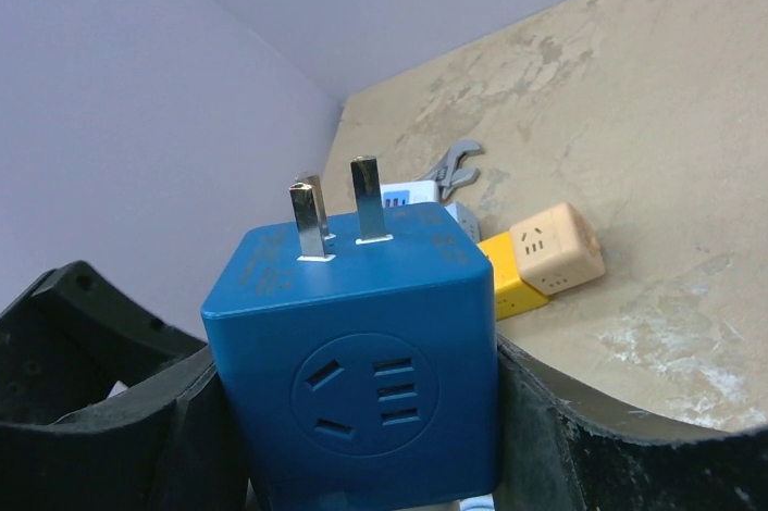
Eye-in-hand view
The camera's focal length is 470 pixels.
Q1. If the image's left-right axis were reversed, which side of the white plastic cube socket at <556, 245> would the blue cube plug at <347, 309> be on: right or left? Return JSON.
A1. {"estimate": "right"}

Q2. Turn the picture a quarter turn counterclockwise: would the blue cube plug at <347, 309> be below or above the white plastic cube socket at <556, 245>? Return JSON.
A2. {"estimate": "below"}

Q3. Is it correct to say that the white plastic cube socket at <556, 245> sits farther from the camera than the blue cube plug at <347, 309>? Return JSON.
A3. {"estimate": "yes"}

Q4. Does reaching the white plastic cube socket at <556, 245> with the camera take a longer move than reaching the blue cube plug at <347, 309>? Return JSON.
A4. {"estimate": "yes"}

